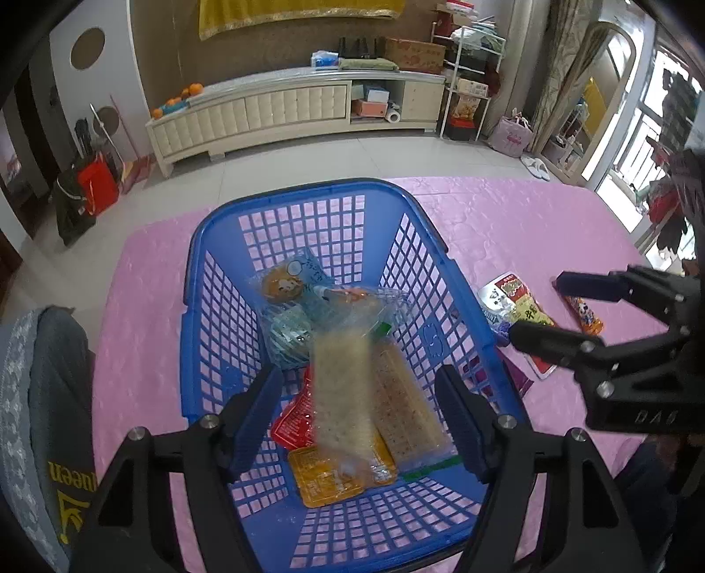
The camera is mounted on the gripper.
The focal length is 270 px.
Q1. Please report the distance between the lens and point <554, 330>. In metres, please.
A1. 0.101 meters

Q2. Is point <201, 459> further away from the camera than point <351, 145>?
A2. No

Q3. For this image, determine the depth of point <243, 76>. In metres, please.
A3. 1.097 meters

